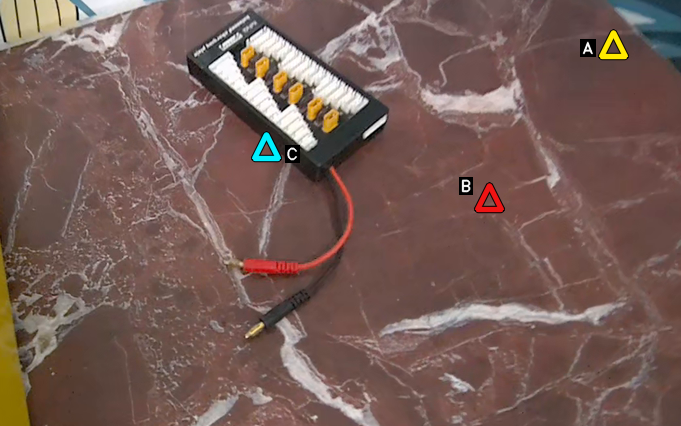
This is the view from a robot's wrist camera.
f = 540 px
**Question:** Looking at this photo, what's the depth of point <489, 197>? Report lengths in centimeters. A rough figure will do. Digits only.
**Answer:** 40

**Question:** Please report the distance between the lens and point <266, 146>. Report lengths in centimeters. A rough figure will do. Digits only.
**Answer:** 40

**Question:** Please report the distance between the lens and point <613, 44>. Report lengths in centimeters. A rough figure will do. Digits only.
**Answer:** 48

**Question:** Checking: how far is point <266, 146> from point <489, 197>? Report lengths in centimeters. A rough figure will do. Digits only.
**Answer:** 15

